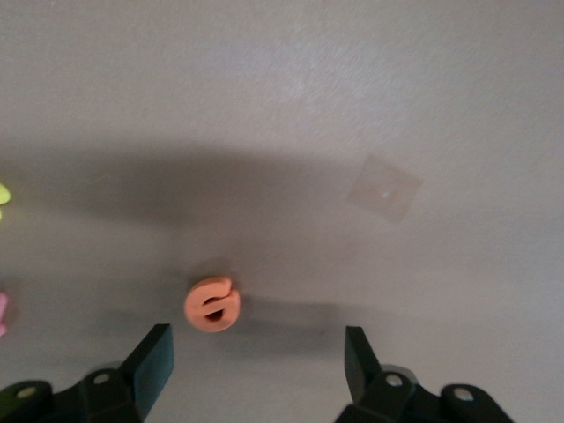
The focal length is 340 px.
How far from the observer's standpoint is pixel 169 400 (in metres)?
0.178

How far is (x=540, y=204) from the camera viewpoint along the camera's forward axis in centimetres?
16.8

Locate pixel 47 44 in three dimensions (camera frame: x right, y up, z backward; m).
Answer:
(-0.096, 0.069, -0.138)

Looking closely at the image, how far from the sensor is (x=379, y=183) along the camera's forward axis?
0.525 feet

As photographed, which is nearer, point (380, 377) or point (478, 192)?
point (380, 377)

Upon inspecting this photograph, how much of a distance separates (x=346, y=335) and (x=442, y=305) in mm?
67

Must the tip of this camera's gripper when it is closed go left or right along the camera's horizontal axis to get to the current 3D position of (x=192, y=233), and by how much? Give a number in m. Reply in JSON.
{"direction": "left", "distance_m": 0.032}

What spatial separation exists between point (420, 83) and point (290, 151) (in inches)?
2.58

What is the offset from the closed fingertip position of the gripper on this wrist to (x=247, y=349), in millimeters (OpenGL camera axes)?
(-8, -10, -11)

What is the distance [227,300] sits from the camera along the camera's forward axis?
159mm

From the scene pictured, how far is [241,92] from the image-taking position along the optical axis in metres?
0.147

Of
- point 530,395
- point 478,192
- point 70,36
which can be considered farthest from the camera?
point 530,395

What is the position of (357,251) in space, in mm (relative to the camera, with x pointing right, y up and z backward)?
(36, -19, -167)

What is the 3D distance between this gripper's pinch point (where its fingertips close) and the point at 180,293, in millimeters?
45

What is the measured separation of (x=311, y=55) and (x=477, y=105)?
80 mm

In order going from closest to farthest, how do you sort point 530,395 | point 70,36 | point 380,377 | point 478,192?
point 380,377 → point 70,36 → point 478,192 → point 530,395

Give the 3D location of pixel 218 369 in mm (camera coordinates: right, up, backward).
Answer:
(-34, -81, -176)

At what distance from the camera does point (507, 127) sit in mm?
158

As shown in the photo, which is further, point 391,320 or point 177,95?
point 391,320

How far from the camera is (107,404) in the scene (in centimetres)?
9.8

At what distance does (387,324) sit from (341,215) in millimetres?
65

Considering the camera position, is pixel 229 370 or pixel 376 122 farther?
pixel 229 370

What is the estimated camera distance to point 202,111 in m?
0.148

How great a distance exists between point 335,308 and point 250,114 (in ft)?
0.339

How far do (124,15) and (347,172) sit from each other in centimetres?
11.4

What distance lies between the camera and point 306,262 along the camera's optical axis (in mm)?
166

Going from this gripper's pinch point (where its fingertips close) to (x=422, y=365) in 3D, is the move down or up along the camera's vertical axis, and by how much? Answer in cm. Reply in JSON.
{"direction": "down", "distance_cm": 2.3}
